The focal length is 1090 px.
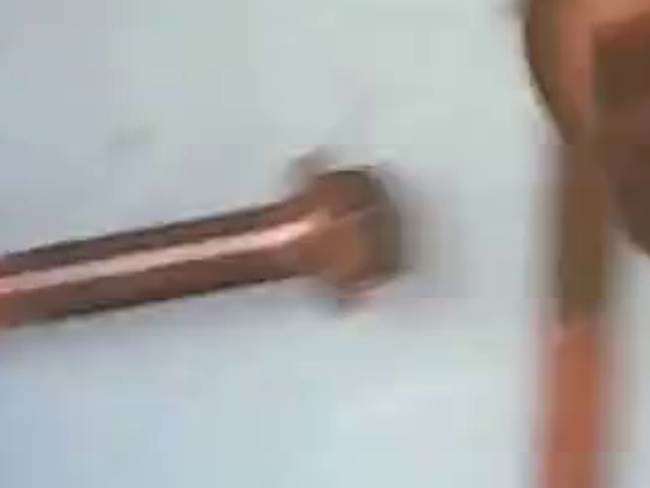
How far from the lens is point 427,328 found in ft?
0.919

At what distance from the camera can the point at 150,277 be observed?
0.882ft

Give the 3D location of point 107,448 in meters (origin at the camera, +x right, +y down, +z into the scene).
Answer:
(-0.054, 0.051, 0.285)

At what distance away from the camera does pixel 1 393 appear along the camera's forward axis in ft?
0.949

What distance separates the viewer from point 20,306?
27.5 centimetres

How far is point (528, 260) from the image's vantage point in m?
0.279

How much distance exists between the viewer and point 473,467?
274 mm

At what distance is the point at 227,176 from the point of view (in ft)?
0.956

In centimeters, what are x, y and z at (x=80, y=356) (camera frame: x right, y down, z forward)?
(-6.1, 2.8, 28.9)

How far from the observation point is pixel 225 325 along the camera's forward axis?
0.286 m

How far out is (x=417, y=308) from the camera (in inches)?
11.07
